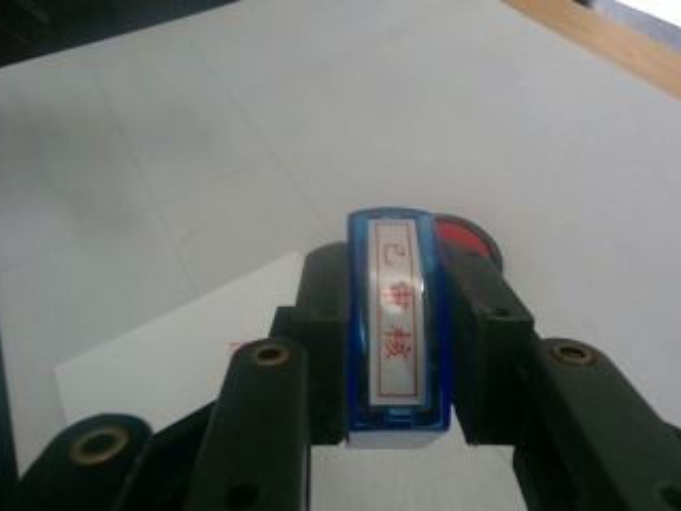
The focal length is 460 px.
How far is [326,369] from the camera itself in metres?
0.077

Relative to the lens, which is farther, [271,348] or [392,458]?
[392,458]

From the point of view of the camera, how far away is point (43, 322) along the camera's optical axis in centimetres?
27.1

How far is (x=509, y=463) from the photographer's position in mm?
209

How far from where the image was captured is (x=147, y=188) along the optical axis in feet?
1.089

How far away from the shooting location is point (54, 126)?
380 millimetres

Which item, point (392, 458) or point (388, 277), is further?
point (392, 458)

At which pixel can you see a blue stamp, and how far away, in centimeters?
(394, 320), 8.7 centimeters

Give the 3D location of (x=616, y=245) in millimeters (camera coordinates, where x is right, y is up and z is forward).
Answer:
(169, 6, 279)

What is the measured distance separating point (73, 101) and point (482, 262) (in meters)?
0.423

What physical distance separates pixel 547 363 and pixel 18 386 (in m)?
0.276

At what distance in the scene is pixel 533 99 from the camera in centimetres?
37.1

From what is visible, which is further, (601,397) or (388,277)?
(388,277)

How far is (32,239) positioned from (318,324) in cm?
30.9

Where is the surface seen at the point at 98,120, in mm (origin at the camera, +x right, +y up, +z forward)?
(-199, 111, 383)

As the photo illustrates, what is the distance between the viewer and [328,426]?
7.8cm

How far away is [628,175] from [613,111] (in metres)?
0.072

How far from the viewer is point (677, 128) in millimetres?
340
